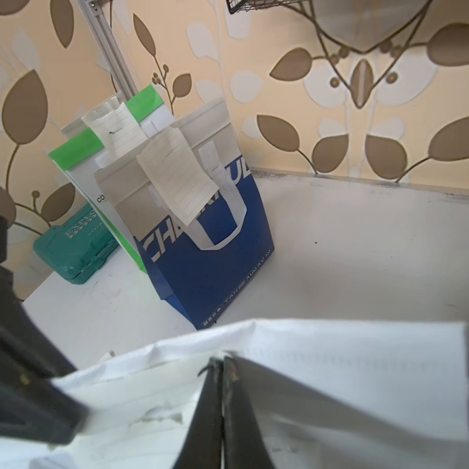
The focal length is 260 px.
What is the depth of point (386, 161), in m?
0.515
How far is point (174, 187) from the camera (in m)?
0.332
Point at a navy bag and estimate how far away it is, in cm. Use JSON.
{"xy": [201, 259], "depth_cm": 37.7}
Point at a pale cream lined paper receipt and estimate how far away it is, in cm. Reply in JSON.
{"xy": [185, 188], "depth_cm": 34.3}
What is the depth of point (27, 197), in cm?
61.2
